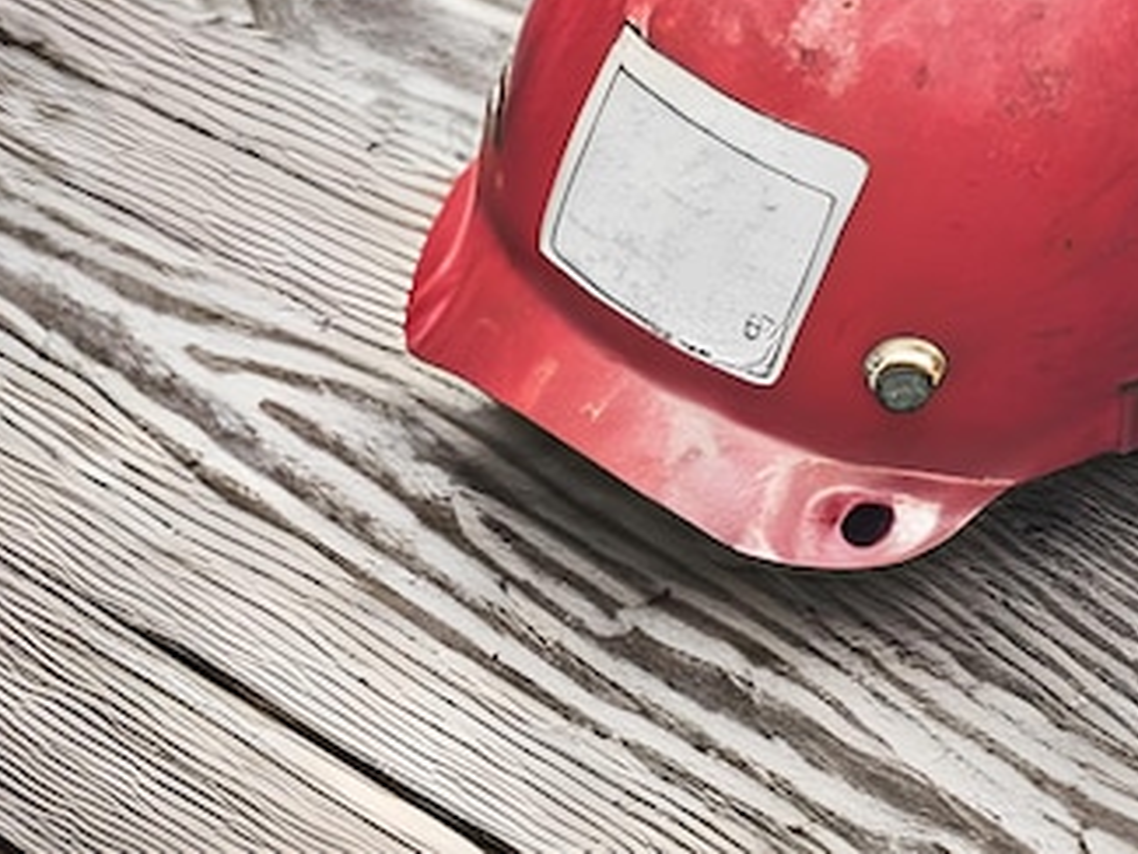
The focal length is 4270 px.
In this image, the depth of the red hard hat at (954, 103) is roughly 98.5 centimetres.
The blank name tag at (698, 211) appears at a camera distance of 99.8 centimetres.
Straight-line distance, the blank name tag at (698, 211) to the red hard hat at (954, 103): 6.6 centimetres.
The z-distance from the camera to the helmet brim at (660, 421) is 103.5 centimetres.
The spot at pixel (561, 477) has a depth from the camera of 110.0 centimetres.
As the crow flies, the helmet brim at (660, 421) to the spot at pixel (709, 474) is 1.7 centimetres.
The actual distance between the spot at pixel (439, 631) and the spot at pixel (561, 477) is close to 5.0 centimetres.
